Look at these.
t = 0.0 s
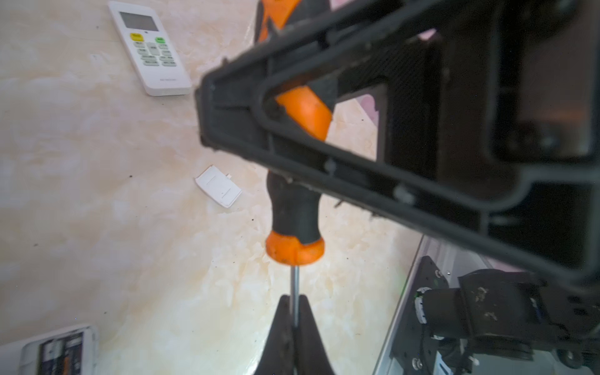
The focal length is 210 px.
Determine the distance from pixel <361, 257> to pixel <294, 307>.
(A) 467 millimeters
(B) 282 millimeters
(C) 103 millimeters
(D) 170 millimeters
B
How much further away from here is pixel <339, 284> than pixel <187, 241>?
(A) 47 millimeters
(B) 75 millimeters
B
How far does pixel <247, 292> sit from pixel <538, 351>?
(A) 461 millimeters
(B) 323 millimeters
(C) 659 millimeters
B
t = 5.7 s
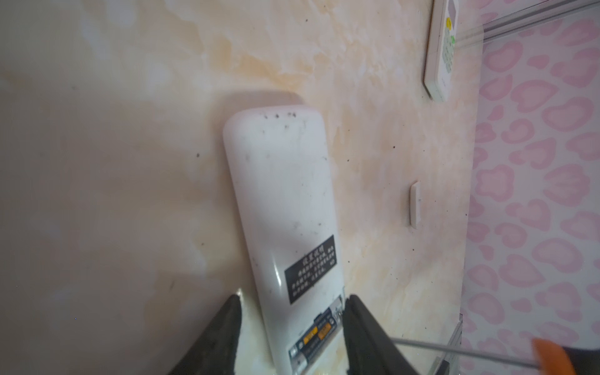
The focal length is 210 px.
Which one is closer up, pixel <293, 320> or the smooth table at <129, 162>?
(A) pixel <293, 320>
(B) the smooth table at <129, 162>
B
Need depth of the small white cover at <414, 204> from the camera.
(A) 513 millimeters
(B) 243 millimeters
B
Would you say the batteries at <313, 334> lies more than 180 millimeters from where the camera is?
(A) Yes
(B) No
B
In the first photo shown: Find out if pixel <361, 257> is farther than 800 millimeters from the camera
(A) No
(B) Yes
A
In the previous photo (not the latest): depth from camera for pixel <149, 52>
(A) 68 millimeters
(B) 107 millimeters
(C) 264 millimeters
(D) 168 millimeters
C
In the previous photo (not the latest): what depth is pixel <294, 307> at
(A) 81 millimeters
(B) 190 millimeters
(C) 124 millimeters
A
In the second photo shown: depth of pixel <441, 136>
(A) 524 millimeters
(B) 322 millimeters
B
